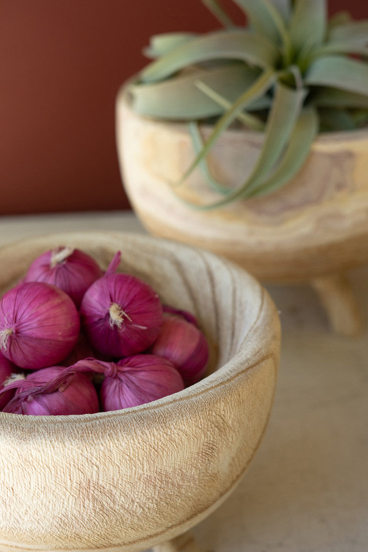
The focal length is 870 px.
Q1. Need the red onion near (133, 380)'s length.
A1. Maybe 69 mm.

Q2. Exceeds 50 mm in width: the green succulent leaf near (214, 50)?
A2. no

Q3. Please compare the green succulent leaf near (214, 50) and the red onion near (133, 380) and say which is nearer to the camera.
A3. The red onion is closer.

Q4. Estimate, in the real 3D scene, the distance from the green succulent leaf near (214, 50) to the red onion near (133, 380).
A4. Estimated: 347 mm.

